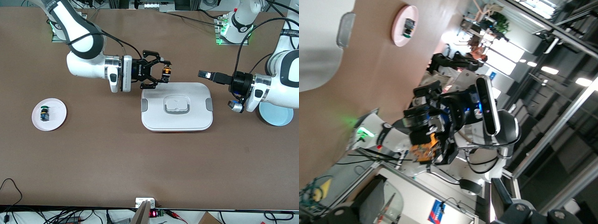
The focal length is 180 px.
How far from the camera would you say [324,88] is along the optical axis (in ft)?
1.877

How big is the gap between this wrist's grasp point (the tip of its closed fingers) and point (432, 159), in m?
0.117

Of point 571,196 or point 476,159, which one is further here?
point 571,196

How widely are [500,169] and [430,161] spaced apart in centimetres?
37.9

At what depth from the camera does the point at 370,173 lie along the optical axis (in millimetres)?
1585

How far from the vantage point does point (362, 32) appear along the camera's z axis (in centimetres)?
58.8

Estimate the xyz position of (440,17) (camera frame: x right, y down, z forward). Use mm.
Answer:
(-61, -618, 1146)

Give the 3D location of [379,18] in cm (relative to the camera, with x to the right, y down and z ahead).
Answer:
(-24.6, -33.3, 62.5)

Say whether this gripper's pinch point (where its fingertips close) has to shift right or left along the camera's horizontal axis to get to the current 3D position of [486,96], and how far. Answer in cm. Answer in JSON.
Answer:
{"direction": "right", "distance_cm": 7.0}

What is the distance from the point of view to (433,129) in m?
0.271

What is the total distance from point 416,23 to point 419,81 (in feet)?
2.278

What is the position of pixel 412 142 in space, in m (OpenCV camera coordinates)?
(-0.055, 0.042, 0.268)

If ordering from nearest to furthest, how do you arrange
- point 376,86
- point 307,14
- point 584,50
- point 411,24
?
point 307,14 < point 411,24 < point 376,86 < point 584,50

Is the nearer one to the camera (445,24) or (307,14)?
(307,14)

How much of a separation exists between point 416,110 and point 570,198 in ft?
3.307

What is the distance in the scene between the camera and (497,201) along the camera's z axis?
0.423 ft

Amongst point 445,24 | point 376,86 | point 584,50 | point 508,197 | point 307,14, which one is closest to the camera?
point 508,197

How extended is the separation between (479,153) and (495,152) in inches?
2.32

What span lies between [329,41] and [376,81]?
21.86 inches

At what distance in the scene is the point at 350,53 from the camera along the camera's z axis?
1.936 ft

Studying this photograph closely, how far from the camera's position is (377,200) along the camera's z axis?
0.136 m

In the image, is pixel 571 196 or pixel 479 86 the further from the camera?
pixel 571 196

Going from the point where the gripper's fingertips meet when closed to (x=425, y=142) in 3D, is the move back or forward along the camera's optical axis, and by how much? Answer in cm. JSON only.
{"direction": "forward", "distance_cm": 9.9}

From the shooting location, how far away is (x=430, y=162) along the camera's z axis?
0.282 metres

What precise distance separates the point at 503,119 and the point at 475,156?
26.0 cm

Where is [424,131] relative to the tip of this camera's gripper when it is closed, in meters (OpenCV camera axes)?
(-0.026, -0.037, 0.095)

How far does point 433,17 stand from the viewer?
3.401 ft
